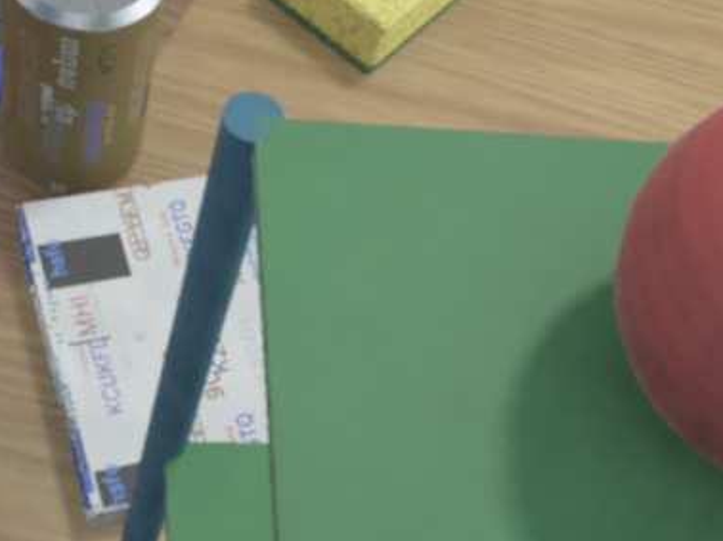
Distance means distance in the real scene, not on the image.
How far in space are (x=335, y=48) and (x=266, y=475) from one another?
34.7 cm

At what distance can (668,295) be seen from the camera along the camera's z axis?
22.0cm

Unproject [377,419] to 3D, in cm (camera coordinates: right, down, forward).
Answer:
(0.3, 2.6, 24.2)

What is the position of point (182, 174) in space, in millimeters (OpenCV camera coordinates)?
(-84, -45, 646)

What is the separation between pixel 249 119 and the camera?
26.9 cm

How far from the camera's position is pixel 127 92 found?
574mm

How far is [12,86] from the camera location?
1.884ft

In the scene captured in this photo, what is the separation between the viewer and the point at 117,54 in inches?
21.51

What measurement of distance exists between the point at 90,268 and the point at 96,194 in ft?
0.13

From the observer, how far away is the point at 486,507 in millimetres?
238

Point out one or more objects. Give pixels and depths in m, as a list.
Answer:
- can [77,44]: 0.534 m

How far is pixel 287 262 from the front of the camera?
254 millimetres

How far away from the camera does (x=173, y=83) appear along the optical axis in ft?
2.21
